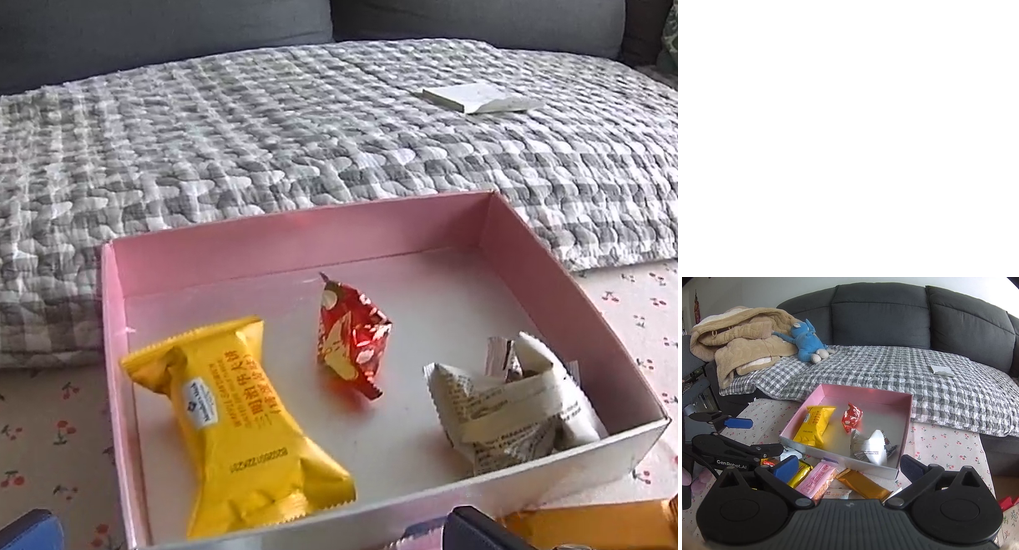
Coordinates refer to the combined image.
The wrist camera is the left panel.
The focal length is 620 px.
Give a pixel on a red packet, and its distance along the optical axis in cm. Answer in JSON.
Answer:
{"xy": [350, 344], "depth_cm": 30.6}

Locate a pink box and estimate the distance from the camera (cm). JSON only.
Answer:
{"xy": [120, 373], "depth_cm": 28.0}

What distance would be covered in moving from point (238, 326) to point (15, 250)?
184mm

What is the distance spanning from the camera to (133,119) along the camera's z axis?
59.5 cm

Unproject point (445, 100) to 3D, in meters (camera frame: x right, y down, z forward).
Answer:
(0.104, -0.169, 0.579)

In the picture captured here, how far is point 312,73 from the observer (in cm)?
70.7

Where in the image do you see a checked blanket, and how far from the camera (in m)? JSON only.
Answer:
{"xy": [253, 140], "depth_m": 0.505}

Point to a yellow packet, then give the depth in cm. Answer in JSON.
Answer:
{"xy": [245, 431], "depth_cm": 25.0}

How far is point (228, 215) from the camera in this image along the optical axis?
1.346ft

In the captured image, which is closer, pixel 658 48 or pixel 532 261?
pixel 532 261

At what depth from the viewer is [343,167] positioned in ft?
1.482

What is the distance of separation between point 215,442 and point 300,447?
0.115 ft

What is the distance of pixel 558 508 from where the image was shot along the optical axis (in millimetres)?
268

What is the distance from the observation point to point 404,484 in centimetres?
28.1

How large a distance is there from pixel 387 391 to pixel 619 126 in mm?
421

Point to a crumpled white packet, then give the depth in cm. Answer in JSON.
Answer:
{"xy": [504, 415], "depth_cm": 27.1}

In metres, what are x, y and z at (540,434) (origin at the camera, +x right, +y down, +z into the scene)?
(0.093, 0.070, 0.268)

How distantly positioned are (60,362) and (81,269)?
0.208 ft

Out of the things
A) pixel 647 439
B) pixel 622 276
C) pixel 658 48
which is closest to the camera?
pixel 647 439

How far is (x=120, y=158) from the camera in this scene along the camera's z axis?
485mm

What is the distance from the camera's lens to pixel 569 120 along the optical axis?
0.568 meters

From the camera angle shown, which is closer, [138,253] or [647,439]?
[647,439]
